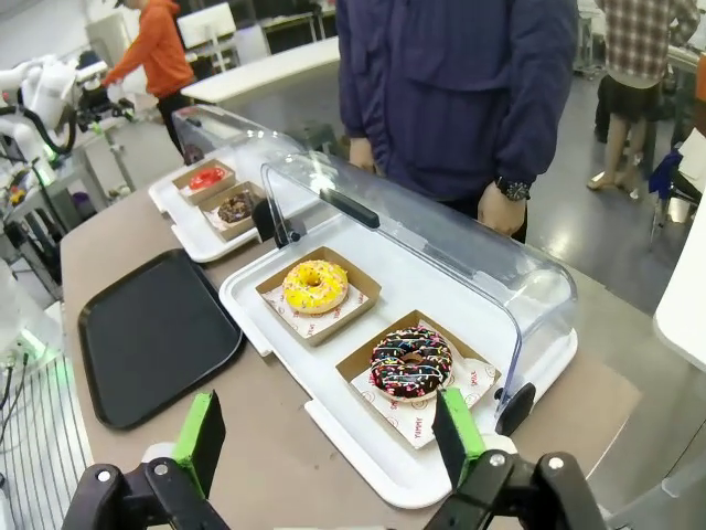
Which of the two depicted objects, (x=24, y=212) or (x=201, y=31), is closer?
(x=24, y=212)

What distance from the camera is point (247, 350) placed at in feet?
1.755

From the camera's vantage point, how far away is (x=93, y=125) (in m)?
0.797

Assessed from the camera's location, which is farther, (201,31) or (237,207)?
(201,31)

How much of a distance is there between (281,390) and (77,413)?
546mm

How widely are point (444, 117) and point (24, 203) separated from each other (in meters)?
2.144

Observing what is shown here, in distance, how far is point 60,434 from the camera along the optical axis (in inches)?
24.81

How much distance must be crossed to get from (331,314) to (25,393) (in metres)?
0.822

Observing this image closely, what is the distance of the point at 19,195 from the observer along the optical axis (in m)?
1.627

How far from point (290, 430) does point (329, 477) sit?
7.7 cm

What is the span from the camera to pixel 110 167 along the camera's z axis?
3022 mm

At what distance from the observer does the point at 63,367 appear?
0.741 meters

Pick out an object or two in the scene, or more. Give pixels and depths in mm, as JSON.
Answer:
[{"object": "white tray", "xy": [244, 314], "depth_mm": 555}, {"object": "cardboard holder", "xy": [355, 299], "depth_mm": 567}, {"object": "black tray", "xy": [153, 331], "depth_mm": 588}, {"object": "yellow donut", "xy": [314, 286], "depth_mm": 584}]

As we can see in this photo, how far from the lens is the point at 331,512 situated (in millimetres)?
358

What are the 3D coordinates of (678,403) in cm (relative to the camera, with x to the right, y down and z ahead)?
(119.2, 47.7, 105.1)

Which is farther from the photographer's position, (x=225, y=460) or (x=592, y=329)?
(x=592, y=329)

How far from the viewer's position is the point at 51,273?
2011 millimetres

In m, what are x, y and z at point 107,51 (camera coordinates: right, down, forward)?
(-2.794, -2.517, 3.411)
